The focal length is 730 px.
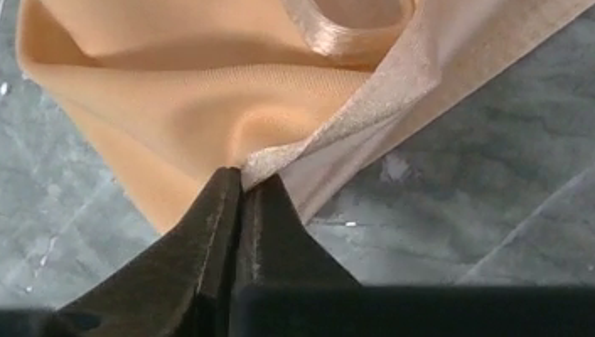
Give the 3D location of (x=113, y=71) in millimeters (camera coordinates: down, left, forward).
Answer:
(-22, 41, 161)

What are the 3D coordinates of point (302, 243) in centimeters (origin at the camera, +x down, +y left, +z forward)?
(1.0, -0.1, 10.3)

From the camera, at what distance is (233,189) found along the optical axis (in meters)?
0.131

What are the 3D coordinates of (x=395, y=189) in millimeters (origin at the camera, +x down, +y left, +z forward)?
(4, -22, 169)

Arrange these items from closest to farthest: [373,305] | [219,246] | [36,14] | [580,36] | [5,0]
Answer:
[373,305] → [219,246] → [580,36] → [36,14] → [5,0]

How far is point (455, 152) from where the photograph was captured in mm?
162

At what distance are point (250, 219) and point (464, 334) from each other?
84 mm

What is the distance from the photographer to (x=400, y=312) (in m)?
0.034

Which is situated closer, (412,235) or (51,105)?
(412,235)

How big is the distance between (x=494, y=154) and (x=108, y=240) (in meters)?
0.105

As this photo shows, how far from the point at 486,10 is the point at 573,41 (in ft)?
0.065

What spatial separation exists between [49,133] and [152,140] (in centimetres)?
5.5

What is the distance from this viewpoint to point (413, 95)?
0.458ft

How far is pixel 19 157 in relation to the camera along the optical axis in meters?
0.205

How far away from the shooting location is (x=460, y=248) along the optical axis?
16.7 cm

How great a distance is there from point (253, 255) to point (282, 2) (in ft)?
0.225

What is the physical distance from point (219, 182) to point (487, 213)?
0.206 feet

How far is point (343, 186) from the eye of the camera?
165mm

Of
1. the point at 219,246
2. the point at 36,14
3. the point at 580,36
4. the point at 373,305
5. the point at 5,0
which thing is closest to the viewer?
the point at 373,305

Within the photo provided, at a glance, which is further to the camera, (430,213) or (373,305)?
(430,213)

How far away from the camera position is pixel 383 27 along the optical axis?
0.146 m

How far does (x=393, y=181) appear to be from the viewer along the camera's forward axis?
168mm
